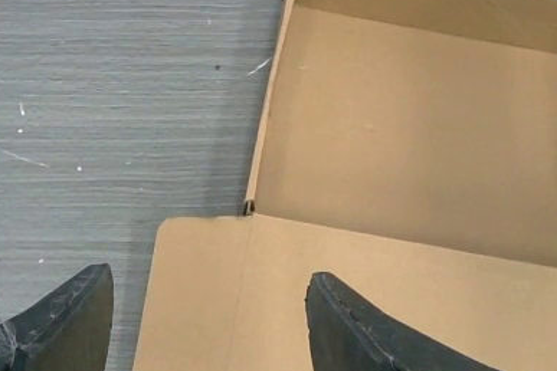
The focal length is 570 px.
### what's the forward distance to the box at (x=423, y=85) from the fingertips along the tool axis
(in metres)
The fingertips would come level with the box at (x=423, y=85) after a forward move of 0.268 metres.

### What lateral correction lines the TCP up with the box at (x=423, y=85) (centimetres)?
The lateral shift required before the jaws line up with the box at (x=423, y=85) is 16.3 centimetres right.

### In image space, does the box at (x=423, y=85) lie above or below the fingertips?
The box at (x=423, y=85) appears above the fingertips in the photo.

